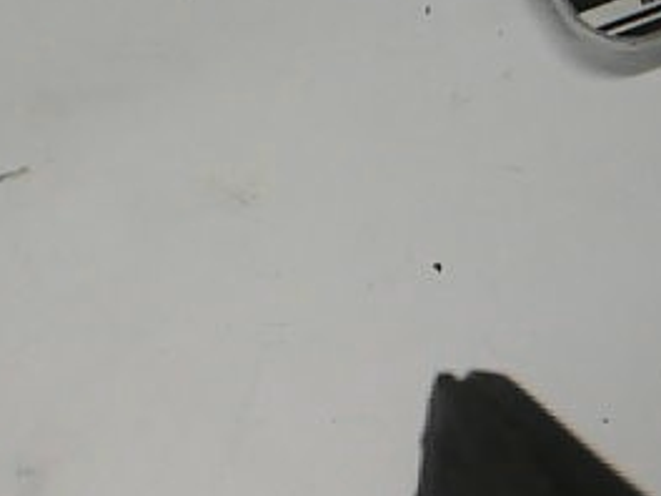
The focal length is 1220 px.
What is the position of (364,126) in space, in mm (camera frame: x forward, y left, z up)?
(406, -11, 40)

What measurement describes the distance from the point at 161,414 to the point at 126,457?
1.6 cm

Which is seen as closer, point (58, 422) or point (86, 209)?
point (58, 422)

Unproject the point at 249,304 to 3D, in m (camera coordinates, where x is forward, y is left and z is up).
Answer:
(0.378, 0.025, -0.017)

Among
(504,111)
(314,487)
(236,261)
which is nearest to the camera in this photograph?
(314,487)

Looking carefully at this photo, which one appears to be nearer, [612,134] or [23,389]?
[23,389]

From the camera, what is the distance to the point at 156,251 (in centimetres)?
38.4

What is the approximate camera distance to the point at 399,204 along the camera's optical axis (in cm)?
39.4

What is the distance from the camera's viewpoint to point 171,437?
14.19 inches

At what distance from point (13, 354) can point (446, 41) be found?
17.8cm

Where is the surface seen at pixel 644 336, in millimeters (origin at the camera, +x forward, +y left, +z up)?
(380, -93, -26)

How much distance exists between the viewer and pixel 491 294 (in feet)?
1.258

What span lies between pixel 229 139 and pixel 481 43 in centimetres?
9.3

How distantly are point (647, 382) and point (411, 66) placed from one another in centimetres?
12.6

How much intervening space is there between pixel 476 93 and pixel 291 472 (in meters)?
0.141

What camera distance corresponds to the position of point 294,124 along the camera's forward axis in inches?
15.94

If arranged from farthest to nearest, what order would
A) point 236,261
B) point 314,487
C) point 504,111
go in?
point 504,111 > point 236,261 > point 314,487

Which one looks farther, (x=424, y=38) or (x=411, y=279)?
(x=424, y=38)

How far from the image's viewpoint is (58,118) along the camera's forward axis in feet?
1.317

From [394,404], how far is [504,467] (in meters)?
0.265

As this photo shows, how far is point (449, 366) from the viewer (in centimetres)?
37.3

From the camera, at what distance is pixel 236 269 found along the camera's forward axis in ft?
1.255

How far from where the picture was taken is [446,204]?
15.55 inches
